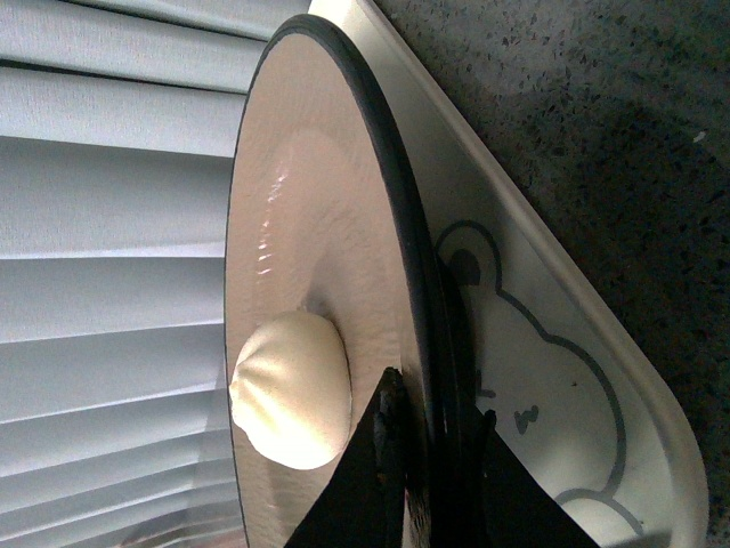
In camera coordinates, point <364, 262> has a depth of 145 mm.
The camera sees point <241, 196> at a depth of 237 mm.
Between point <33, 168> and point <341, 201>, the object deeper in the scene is point <33, 168>.
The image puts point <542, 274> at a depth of 117 mm.
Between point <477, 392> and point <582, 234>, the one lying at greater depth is point <477, 392>.
